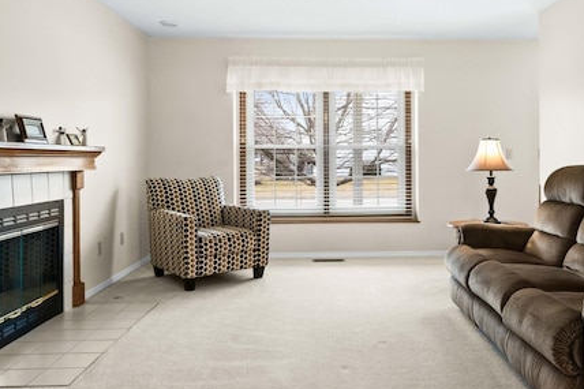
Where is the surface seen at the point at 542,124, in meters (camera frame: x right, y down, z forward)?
(2.23, -0.62, 5.27)

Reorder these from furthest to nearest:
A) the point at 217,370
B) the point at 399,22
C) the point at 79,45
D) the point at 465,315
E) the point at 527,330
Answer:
the point at 399,22 > the point at 79,45 > the point at 465,315 > the point at 217,370 > the point at 527,330

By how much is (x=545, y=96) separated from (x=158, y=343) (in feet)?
12.5

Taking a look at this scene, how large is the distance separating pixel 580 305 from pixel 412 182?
4.38 m

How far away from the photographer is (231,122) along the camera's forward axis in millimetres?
6759

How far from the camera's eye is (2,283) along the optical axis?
12.3 feet

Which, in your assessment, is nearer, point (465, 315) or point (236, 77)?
point (465, 315)

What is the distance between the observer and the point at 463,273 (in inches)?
148

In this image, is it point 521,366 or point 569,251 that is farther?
point 569,251

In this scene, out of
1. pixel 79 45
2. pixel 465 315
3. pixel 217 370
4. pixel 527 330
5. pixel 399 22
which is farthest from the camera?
pixel 399 22

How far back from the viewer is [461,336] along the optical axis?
3.60 m

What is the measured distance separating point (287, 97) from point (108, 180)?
228cm

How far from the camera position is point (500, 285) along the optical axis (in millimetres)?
3067

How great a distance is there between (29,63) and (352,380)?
2.88 m

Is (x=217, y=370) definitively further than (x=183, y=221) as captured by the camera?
No

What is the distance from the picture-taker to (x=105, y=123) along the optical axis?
5.49 meters

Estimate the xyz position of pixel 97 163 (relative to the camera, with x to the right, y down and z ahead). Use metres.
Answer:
(-1.62, -0.26, 5.30)

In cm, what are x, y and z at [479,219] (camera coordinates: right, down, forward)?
(209, 27, 663)

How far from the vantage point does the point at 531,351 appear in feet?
8.60

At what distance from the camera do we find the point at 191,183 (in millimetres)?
6001

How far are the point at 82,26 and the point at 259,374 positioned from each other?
329 centimetres

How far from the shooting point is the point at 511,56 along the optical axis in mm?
6623

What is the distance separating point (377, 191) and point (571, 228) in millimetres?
3332
